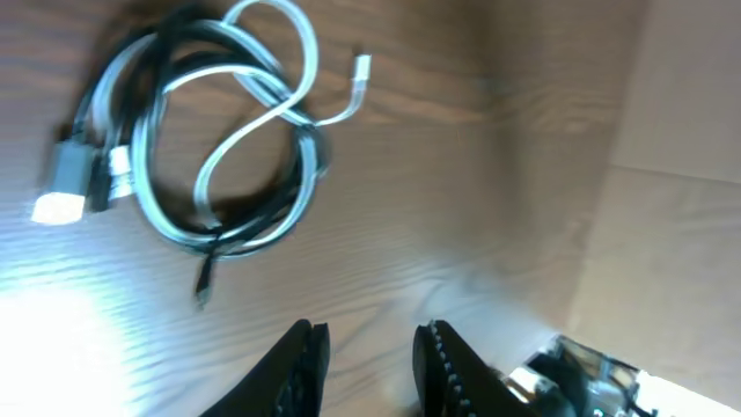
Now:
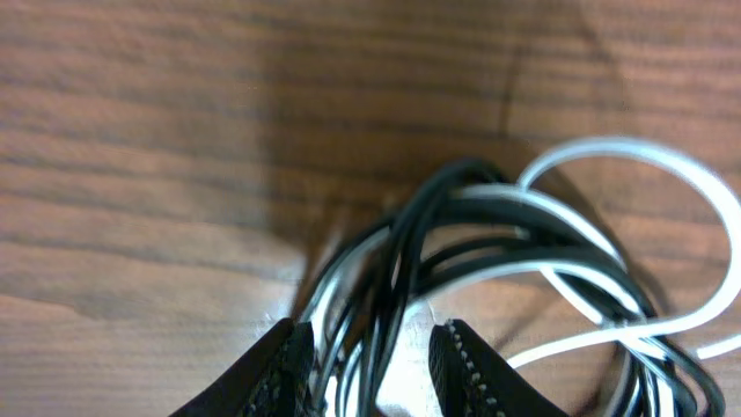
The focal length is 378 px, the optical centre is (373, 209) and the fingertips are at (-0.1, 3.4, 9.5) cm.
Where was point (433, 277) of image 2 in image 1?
[180, 70]
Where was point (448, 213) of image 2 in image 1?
[187, 34]
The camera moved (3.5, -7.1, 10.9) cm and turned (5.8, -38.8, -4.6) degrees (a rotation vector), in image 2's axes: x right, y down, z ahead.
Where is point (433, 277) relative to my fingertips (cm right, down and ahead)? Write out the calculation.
In image 1: (180, 70)
Lens distortion: small
With the camera's turn undone = (180, 70) rotated by (-5.8, 38.8, 4.6) degrees = (462, 119)
Shift in y = 119 - 277 = -158 px
Pixels from centre = 119 - 209 = -90 px
Depth = (focal length * move down - pixels from centre * move ahead) / shift = (378 * (-7.1) - (-90) * 10.9) / (-158) = (-2683.8 - (-981)) / (-158) = -1702.8 / (-158) = 10.8 cm
Right of the camera = (x - centre x) * depth / focal length = (433 - 373) * 10.8 / 378 = 1.7 cm
Down from the camera = (y - centre y) * depth / focal length = (277 - 209) * 10.8 / 378 = 1.9 cm
From the fingertips = (right, down, depth) - fingertips = (1.7, 1.9, 10.8) - (-0.1, 3.4, 9.5) = (1.8, -1.5, 1.3) cm
Would closing now pinch that exact spot? no
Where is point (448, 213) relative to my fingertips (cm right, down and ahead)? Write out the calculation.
In image 1: (187, 34)
Lens distortion: small
With the camera's turn undone = (187, 34) rotated by (-5.8, 38.8, 4.6) degrees = (471, 87)
Shift in y = 87 - 213 = -126 px
Pixels from centre = 87 - 209 = -122 px
Depth = (focal length * move down - pixels from centre * move ahead) / shift = (378 * (-7.1) - (-122) * 10.9) / (-126) = (-2683.8 - (-1329.8)) / (-126) = -1354 / (-126) = 10.7 cm
Right of the camera = (x - centre x) * depth / focal length = (448 - 373) * 10.7 / 378 = 2.1 cm
Down from the camera = (y - centre y) * depth / focal length = (213 - 209) * 10.7 / 378 = 0.1 cm
From the fingertips = (right, down, depth) - fingertips = (2.1, 0.1, 10.7) - (-0.1, 3.4, 9.5) = (2.2, -3.3, 1.2) cm
Would closing now pinch that exact spot? no
